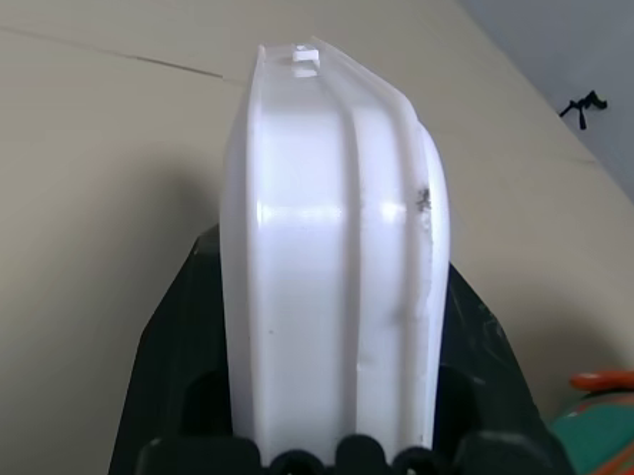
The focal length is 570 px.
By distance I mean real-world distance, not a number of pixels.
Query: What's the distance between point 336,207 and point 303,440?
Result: 1.2 inches
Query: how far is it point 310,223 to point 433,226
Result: 0.6 inches
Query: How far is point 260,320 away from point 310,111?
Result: 1.1 inches
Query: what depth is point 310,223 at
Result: 2.6 inches
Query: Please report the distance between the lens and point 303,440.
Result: 2.9 inches
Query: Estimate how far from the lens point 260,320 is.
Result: 2.7 inches
